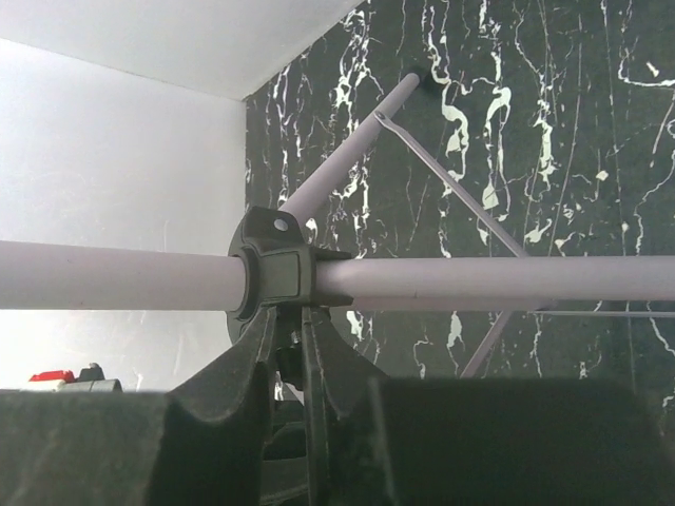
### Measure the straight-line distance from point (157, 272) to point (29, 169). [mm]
575 mm

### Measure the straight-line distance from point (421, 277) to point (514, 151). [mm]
251 mm

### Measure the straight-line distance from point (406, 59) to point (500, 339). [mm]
275 mm

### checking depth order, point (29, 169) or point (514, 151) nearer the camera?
point (514, 151)

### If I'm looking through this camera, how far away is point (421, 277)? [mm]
141 mm

